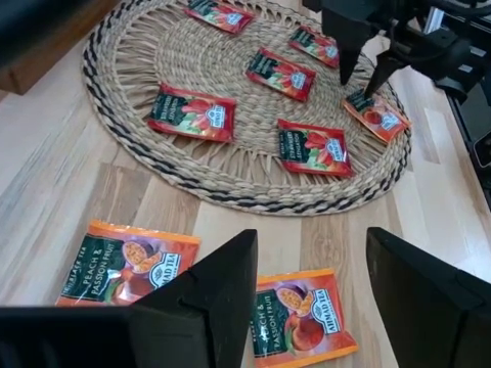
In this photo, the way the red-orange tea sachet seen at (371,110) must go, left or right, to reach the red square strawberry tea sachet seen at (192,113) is left.
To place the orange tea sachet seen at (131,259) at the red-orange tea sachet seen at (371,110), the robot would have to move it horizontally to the right in the image.
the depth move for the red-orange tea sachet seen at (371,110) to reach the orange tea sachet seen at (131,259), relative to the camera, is closer
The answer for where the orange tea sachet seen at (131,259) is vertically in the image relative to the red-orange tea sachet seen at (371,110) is down.
